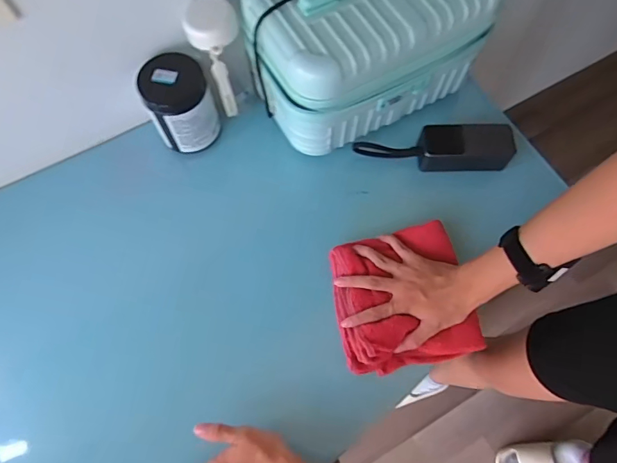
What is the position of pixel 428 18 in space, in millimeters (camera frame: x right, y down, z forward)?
(145, -257, 544)

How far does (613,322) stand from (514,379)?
0.549 feet

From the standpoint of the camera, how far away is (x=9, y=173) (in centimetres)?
67.8

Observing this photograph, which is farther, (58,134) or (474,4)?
(58,134)

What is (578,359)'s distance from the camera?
67.4 cm

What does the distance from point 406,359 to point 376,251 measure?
0.14 metres

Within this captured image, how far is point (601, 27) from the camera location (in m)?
1.30

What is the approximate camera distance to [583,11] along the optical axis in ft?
3.94

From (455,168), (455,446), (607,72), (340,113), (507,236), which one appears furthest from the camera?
(607,72)

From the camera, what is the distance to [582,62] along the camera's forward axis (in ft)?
4.70

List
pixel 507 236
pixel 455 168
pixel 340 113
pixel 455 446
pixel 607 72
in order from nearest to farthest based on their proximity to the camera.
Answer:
pixel 507 236
pixel 340 113
pixel 455 168
pixel 455 446
pixel 607 72

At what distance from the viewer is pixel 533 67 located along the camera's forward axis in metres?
1.36

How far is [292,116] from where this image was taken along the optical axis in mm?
581

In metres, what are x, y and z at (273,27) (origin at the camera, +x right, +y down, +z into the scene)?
(-0.042, -0.242, 0.537)

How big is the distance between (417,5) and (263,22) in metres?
0.19

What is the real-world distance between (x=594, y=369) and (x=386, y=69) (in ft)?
1.73

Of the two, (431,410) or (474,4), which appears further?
(431,410)

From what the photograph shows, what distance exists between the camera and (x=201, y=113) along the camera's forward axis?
0.62 m

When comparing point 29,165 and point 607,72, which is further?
point 607,72

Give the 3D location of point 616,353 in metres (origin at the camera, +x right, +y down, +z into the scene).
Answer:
(0.445, 0.176, 0.652)

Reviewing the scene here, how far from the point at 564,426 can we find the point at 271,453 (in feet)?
3.42

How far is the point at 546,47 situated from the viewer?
1.30 m
